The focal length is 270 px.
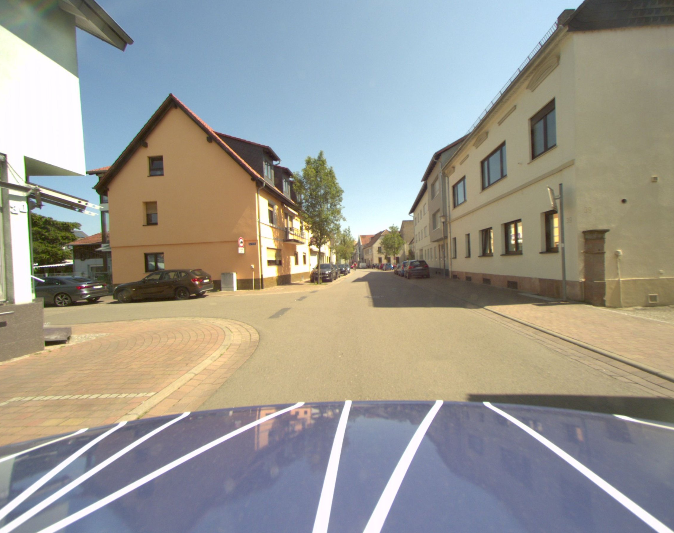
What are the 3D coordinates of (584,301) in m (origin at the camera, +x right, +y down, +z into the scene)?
(5.98, 0.85, 6.26)

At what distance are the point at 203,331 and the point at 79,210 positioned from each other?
361 centimetres

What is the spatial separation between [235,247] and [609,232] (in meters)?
16.6

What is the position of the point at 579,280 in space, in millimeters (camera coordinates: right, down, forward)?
(7292, 430, 7803)

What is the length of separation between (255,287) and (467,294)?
38.6 feet

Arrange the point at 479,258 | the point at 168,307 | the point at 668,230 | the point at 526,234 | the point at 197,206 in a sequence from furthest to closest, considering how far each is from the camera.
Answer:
the point at 197,206, the point at 479,258, the point at 168,307, the point at 526,234, the point at 668,230

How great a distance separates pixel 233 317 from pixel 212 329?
1.56 metres

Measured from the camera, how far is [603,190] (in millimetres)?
7567

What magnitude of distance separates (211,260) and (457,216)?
16061 millimetres

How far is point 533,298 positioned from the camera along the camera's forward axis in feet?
23.3

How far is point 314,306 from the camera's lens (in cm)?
979

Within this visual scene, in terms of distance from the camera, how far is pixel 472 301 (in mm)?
7520

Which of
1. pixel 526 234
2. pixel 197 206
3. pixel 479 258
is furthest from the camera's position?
pixel 197 206

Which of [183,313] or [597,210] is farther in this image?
[183,313]

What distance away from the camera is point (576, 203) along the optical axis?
7.69 metres

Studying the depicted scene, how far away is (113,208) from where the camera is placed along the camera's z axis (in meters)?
17.2

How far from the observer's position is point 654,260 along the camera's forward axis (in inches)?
295

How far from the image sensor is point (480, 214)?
14342 millimetres

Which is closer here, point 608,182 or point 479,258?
point 608,182

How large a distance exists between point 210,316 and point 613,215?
41.9ft

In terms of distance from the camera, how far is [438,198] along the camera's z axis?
2169 cm

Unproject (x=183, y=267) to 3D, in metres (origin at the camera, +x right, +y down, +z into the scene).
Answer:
(-9.31, 0.08, 16.81)

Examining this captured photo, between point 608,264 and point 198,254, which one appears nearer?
point 608,264
